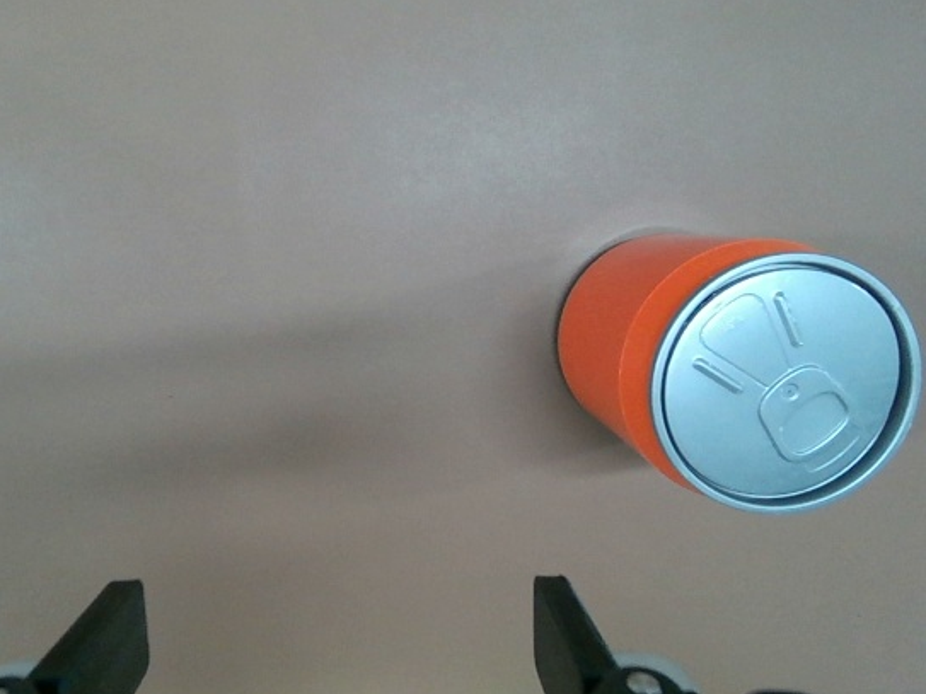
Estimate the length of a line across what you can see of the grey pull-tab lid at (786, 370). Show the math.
Physical size ≈ 16.3 cm
Edges: (786, 254), (786, 508)
Size in the image = 508 - 254 = 254 px
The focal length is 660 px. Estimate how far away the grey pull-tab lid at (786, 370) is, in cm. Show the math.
Distance = focal length × physical size / size in the image = 660 × 16.3 / 254 = 42.4 cm
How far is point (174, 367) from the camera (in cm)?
61.5
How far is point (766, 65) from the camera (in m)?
0.561
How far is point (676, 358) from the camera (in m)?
0.403
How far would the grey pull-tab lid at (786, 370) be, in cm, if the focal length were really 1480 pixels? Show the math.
Distance = focal length × physical size / size in the image = 1480 × 16.3 / 254 = 95.0 cm
